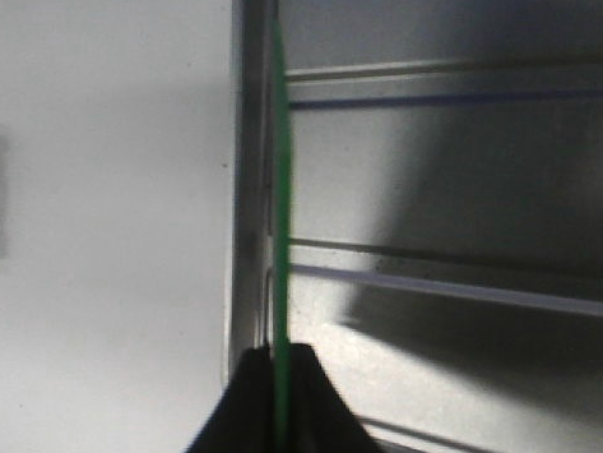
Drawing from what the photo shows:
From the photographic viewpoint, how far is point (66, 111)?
0.217m

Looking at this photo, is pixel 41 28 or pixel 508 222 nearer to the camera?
pixel 508 222

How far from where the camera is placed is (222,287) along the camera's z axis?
0.610ft

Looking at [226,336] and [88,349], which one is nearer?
[226,336]

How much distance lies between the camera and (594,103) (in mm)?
131

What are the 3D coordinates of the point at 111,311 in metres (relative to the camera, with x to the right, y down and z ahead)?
(-0.065, 0.029, 0.211)

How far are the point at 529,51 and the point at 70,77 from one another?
15.1 cm

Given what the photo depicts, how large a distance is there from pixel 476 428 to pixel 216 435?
8.3 cm

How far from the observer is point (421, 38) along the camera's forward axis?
0.149 metres

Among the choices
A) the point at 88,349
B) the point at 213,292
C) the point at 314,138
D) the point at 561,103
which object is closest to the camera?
the point at 561,103

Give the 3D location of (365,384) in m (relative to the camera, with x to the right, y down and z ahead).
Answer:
(0.016, 0.040, 0.160)

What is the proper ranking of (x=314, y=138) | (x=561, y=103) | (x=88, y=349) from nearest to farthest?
(x=561, y=103) → (x=314, y=138) → (x=88, y=349)

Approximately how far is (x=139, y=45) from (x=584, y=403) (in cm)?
15.8

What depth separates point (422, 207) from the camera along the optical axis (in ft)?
0.492

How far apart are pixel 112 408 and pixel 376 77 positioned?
0.142 meters

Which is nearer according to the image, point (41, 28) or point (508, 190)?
point (508, 190)

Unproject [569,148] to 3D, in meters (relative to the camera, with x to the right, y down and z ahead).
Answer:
(0.055, -0.016, 0.134)

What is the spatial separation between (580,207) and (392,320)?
0.162ft

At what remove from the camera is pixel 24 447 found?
239mm

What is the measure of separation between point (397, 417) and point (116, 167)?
0.119 metres

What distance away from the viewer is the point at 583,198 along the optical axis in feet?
0.437

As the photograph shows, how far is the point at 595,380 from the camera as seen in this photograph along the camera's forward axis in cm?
13.4

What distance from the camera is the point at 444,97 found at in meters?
0.146
